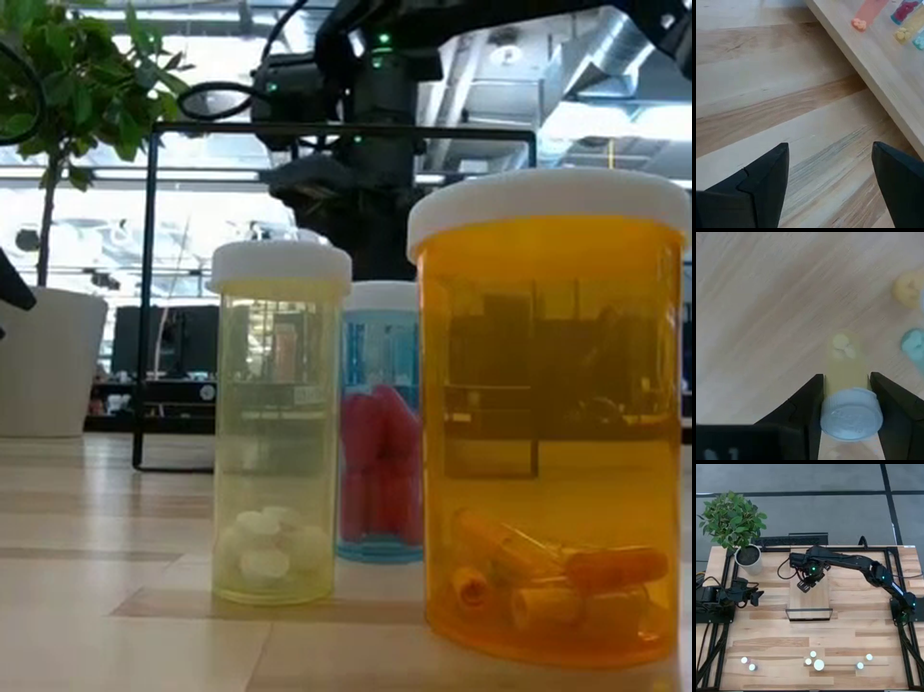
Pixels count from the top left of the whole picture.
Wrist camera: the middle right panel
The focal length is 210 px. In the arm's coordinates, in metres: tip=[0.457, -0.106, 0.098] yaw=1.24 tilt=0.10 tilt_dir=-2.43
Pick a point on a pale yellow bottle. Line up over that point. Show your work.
Pale yellow bottle: at (849, 390)
Going straight down, the gripper lands at: (846, 381)
Offset right in the picture ≈ 0.001 m
Offset up in the picture ≈ 0.008 m (measured in the arm's xy plane; from this camera angle, the point appears below the landing spot)
Picture right, in the arm's axes = (cos(yaw), sin(yaw)) = (cos(1.24), sin(1.24)) = (0.325, 0.946)
Picture up, in the arm's axes = (-sin(yaw), cos(yaw)) = (-0.946, 0.325)
Move = offset right · picture right + offset up · picture up = 0.001 · (0.325, 0.946) + 0.008 · (-0.946, 0.325) = (-0.007, 0.004) m
Goal = tip + move = (0.457, -0.106) + (-0.007, 0.004) = (0.450, -0.102) m
Distance to move = √((-0.007)² + 0.004²) = 0.008 m
Lined up before the move (within 0.02 m)? 0.008 < 0.02, so yes
